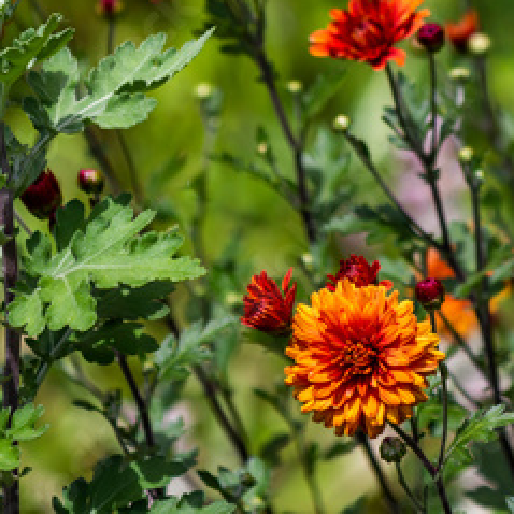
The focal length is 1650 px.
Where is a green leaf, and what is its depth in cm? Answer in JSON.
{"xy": [100, 267], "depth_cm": 48.0}
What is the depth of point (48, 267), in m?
0.486
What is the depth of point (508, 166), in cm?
70.5
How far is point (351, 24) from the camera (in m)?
0.543
